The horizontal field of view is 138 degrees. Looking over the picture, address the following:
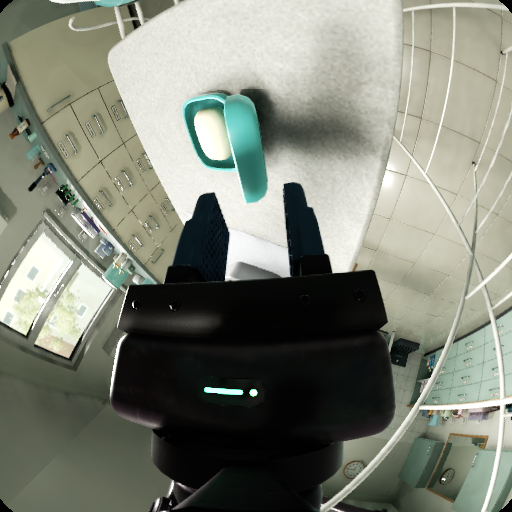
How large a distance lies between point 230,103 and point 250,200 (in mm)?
88

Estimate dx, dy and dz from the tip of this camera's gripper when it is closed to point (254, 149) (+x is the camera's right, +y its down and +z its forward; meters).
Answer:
(0.000, -0.052, 0.018)

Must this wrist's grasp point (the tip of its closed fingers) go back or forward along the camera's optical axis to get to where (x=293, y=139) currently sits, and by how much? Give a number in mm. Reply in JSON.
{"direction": "forward", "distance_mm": 70}

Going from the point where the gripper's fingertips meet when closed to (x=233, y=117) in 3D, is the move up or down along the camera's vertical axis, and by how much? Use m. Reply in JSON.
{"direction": "up", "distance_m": 0.069}

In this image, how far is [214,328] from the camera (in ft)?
0.202

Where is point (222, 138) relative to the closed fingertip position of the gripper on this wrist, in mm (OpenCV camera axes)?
(-35, -101, 78)

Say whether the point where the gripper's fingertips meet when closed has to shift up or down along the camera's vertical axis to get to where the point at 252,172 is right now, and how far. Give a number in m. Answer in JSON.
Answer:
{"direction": "up", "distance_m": 0.039}

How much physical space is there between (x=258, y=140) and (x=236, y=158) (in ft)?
0.071

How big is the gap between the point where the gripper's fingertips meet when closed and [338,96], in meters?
0.134

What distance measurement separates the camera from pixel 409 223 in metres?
1.076

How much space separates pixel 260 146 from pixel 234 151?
2.1 cm

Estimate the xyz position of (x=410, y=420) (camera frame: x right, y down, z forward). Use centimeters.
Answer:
(24.4, 26.0, 19.9)

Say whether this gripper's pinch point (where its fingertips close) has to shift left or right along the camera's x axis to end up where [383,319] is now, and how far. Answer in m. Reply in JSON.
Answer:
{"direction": "right", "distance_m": 0.040}

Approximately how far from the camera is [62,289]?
4.270ft

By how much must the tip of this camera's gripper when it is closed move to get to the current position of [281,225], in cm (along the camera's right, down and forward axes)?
(4.0, -1.9, 19.3)

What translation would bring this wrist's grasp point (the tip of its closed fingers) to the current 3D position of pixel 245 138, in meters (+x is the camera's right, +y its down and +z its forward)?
(-0.006, -0.057, 0.009)

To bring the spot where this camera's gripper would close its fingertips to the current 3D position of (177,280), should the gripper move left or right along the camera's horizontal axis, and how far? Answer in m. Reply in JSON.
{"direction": "left", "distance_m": 0.030}

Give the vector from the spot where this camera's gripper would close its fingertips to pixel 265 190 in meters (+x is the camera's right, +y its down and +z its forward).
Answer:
(0.010, -0.031, 0.056)

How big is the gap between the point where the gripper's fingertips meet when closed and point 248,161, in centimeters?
5.1

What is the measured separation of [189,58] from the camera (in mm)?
152
